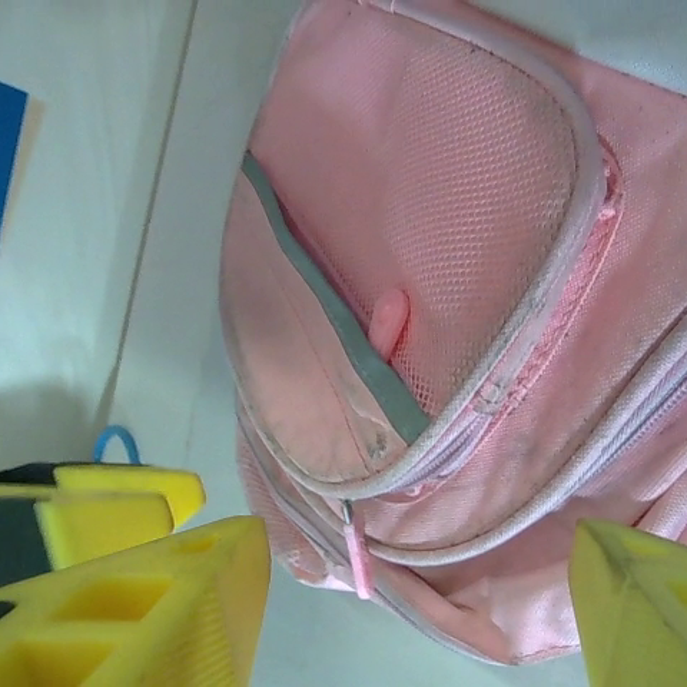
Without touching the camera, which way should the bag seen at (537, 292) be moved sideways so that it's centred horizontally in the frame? left
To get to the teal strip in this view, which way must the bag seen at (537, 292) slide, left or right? left
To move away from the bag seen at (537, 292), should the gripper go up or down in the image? down
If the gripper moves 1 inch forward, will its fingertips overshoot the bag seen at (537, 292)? no
